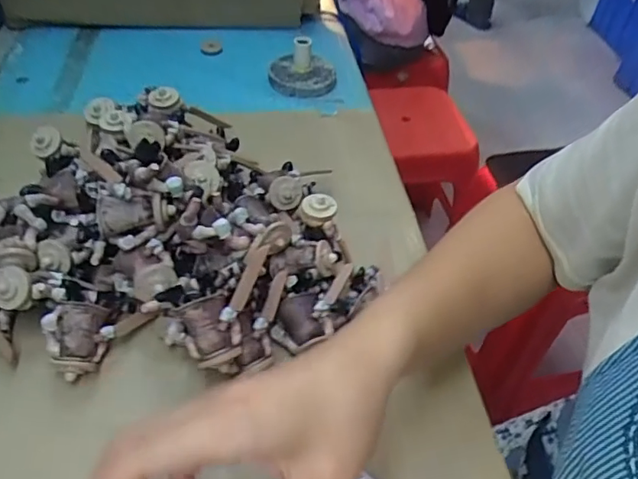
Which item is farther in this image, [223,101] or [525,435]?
[223,101]

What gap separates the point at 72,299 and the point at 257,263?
0.126m

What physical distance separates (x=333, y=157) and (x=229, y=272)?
1.178ft

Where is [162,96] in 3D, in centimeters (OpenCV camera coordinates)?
(-14.6, -13.3, 50.0)

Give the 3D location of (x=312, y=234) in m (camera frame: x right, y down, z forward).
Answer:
(-0.005, -0.004, 0.409)

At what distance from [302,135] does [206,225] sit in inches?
12.23

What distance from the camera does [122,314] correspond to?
1.261 feet

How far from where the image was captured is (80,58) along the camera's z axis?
664mm

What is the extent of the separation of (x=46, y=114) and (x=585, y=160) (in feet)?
1.691

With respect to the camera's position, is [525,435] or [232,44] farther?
[232,44]

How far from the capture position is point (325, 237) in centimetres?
40.5

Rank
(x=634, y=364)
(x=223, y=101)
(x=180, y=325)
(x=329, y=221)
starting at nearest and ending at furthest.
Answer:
(x=634, y=364) → (x=180, y=325) → (x=329, y=221) → (x=223, y=101)

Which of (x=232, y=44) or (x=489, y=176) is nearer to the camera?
(x=232, y=44)

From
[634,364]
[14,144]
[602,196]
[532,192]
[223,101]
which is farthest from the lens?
[223,101]

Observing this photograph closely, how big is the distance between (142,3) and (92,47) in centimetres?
11.9

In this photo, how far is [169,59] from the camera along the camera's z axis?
25.99 inches

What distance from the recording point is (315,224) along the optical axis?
1.311 ft

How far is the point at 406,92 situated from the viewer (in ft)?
4.559

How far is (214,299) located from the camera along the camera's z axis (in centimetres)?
31.9

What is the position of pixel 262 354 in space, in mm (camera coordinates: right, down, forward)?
(-37, 76, 348)

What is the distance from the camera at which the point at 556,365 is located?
1010 millimetres

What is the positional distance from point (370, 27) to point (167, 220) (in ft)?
3.993

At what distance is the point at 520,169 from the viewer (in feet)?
3.342
